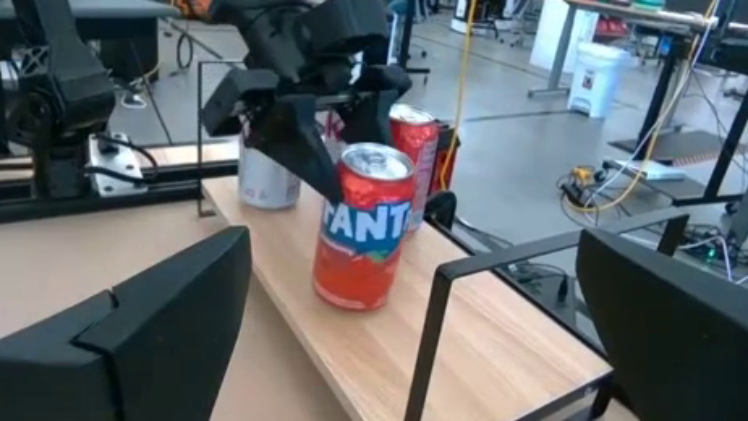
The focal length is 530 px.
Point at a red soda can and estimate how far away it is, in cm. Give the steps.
Pixel: (363, 232)
Edges: (343, 306), (383, 146)
Apparent span = √((383 - 343)² + (306 - 146)²) = 165 px
Physical span ≈ 12.8 cm
Depth = focal length × physical span / apparent span = 530 × 12.8 / 165 = 41.1 cm
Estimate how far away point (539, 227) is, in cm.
263.4
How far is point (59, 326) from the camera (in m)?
0.064
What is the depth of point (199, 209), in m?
0.622
